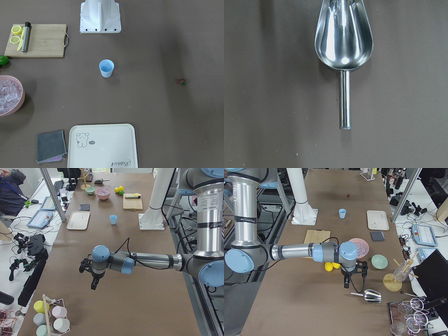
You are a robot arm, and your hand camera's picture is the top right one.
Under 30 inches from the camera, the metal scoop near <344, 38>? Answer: Yes
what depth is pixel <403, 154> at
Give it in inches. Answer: 15.2 inches
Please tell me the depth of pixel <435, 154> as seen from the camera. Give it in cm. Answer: 38.8 centimetres
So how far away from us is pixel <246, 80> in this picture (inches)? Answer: 15.2 inches
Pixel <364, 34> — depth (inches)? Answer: 14.6 inches
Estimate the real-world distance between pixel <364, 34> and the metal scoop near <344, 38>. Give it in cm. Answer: 3.4 centimetres
